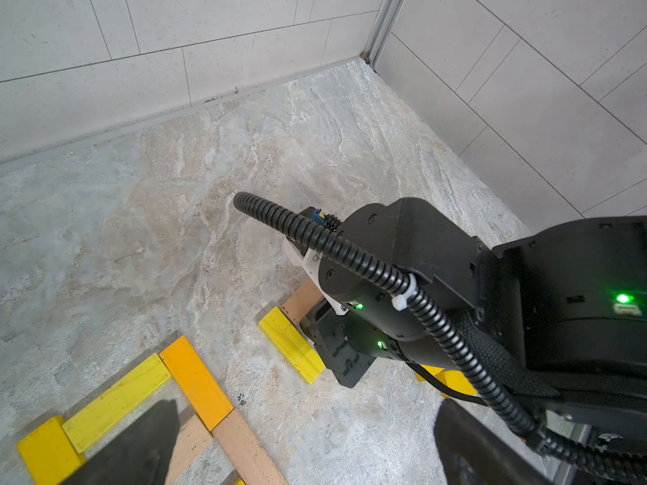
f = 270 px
the yellow block at (89, 425) L/R of the fingertips: Left.
the orange block at (210, 403) lateral offset from the fingertips: Left by 9.5 centimeters.
the yellow bar at (299, 354) offset from the gripper tips along pointing direction: 17.0 centimeters.
lateral move to align with the yellow bar at (299, 354): Left by 0.7 centimeters.
gripper advance to level with the yellow block at (89, 425): 9.0 centimeters.
tool tip to the orange block at (210, 403) along axis: 11.7 centimeters.
